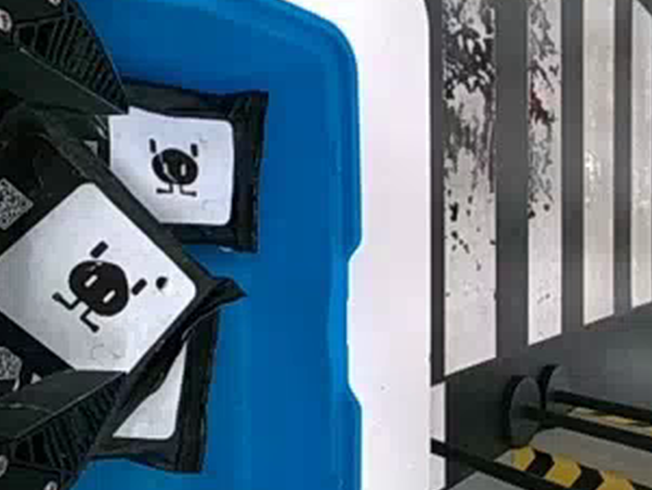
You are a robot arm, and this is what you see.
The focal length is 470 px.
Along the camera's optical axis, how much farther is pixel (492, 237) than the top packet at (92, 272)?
Around 189.5 centimeters

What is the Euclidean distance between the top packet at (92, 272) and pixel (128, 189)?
Around 5.3 centimeters

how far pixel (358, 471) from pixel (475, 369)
Around 188.0 centimeters

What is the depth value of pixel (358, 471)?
Around 25.9 centimeters

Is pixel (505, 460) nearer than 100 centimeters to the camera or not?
No

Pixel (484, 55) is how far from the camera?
Around 202.1 centimeters

